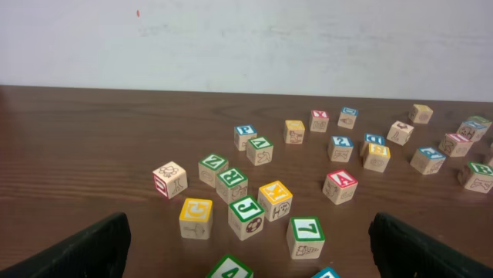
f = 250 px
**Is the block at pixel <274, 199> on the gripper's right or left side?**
Right.

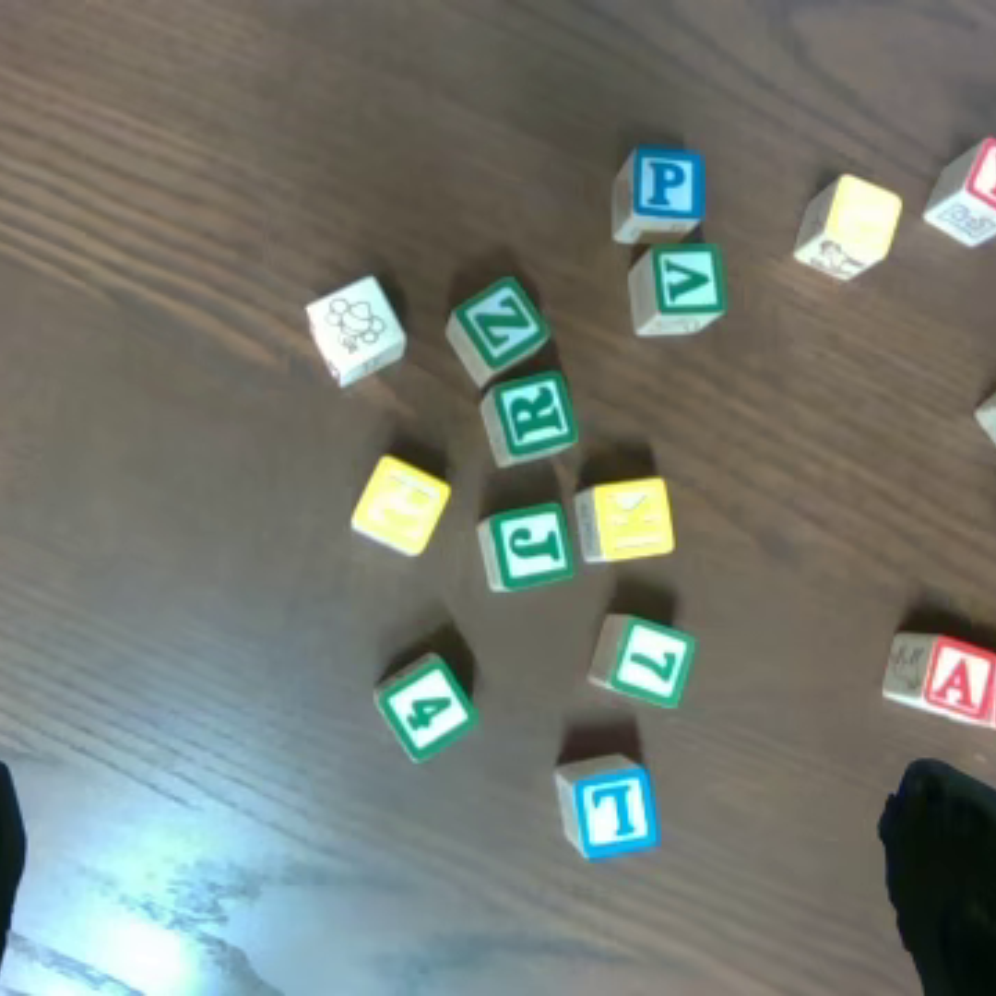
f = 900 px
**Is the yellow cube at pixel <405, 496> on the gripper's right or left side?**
Left.

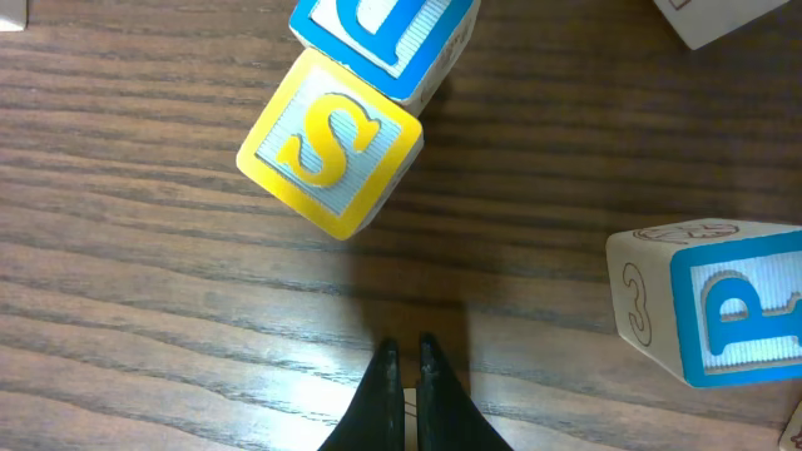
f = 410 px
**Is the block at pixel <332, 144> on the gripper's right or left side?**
Left.

